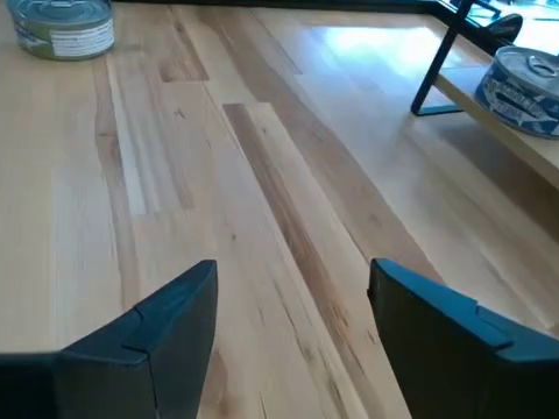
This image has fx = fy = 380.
How much distance separates the camera from pixel x=511, y=157? A rough figure will do.

about 14 inches

How far is pixel x=538, y=158 from where the picture was taken? A rough figure will do.

about 11 inches

depth of pixel x=52, y=189
A rough figure will do.

about 9 inches

distance camera pixel x=140, y=125
A rough figure will do.

about 11 inches

